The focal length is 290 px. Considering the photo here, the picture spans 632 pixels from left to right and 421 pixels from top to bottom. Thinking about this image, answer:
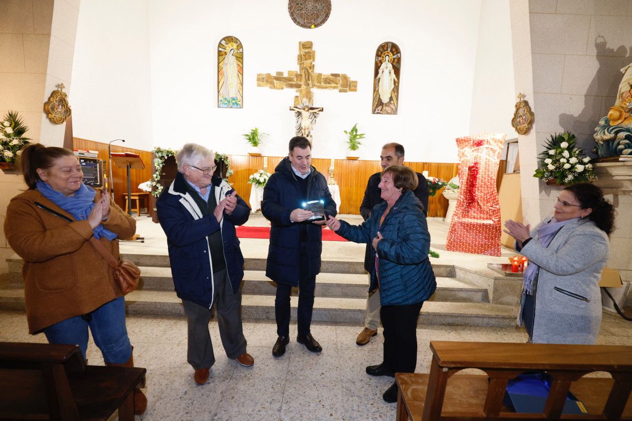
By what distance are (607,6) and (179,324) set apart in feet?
19.4

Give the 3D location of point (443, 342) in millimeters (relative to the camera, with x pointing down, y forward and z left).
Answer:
(545, 1184, -525)

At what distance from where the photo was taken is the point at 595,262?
1.57 metres

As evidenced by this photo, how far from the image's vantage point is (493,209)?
14.7 feet

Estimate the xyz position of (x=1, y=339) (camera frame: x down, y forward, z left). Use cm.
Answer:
(115, 254, 279)

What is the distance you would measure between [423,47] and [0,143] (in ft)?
29.0

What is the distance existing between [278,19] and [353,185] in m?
4.99

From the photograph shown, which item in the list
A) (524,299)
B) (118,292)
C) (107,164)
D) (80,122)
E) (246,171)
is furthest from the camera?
(246,171)

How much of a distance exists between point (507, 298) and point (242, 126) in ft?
24.2

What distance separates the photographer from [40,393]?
1.22 meters

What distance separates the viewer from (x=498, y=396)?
1.11 metres

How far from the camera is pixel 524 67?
351cm

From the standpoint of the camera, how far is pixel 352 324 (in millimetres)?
2996

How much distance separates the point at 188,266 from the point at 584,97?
182 inches

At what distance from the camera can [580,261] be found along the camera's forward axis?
5.08 feet

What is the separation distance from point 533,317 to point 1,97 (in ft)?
19.1

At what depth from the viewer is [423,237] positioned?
1.67m

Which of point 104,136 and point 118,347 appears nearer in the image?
point 118,347

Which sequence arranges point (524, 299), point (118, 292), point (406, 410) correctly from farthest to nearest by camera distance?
point (524, 299), point (118, 292), point (406, 410)

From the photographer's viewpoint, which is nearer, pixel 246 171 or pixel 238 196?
pixel 238 196

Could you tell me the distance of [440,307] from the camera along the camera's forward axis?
3.17 m

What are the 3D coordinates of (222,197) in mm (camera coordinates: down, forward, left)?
(-92, 1960, 639)

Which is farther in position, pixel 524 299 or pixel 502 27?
pixel 502 27
